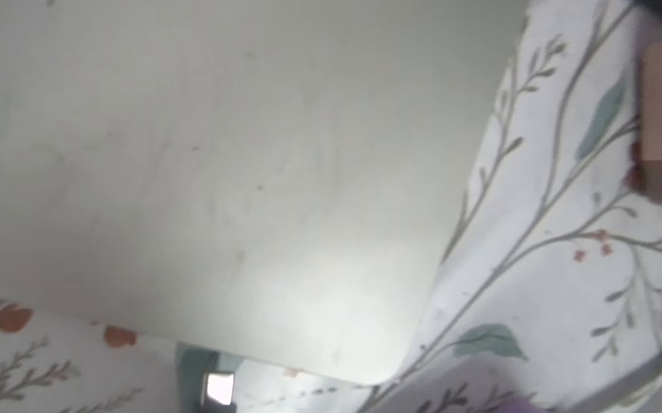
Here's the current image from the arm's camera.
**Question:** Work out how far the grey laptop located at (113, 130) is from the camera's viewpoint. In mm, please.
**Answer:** 63 mm

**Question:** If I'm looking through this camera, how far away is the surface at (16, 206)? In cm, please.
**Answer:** 5.6 cm

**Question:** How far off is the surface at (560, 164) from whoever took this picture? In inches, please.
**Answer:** 5.0 in

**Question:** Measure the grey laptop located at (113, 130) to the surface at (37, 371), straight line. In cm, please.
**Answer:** 5.3 cm

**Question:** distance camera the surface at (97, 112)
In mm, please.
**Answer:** 61 mm

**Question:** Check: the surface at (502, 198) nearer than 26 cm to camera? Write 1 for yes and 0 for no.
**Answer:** 1

